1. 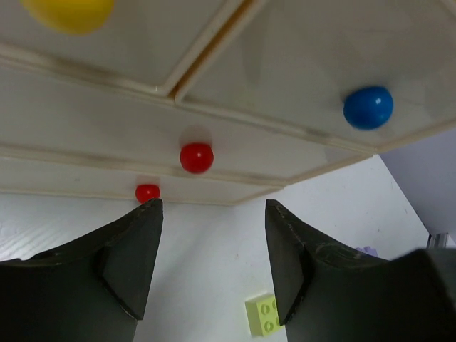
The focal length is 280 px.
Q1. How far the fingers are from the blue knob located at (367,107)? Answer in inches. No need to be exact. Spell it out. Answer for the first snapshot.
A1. Three inches.

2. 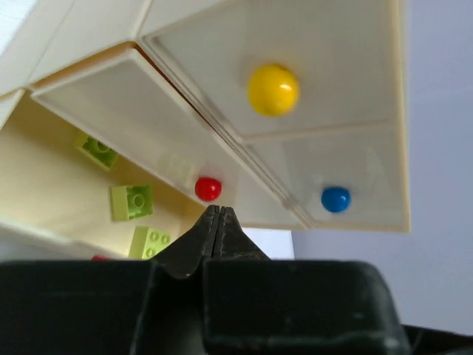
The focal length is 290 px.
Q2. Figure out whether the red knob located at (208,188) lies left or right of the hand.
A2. Left.

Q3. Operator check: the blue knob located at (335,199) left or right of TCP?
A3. Right.

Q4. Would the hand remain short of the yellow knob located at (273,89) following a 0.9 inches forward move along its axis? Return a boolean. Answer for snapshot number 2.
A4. False

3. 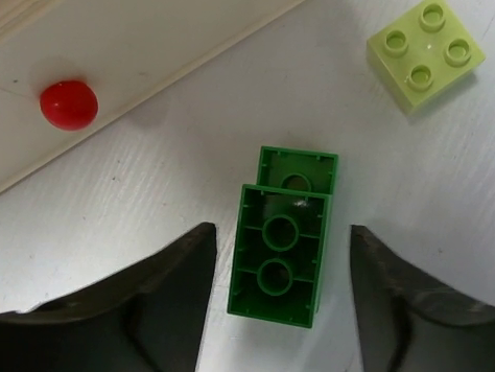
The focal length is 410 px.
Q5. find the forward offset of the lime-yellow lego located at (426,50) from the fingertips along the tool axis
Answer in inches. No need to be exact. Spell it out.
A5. Two inches.

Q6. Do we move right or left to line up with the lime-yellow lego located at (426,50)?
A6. Right.

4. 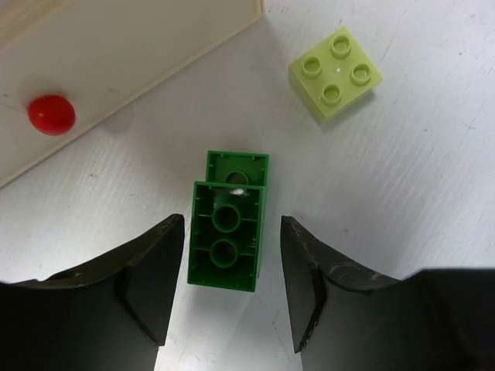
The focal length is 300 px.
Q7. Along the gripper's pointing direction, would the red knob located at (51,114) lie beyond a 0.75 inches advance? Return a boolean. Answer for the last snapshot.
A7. True

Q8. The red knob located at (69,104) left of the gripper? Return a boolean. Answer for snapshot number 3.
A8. True

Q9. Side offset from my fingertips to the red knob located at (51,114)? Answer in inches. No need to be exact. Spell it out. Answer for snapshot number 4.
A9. Three inches to the left.

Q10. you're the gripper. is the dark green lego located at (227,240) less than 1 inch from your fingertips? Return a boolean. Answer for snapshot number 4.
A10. True

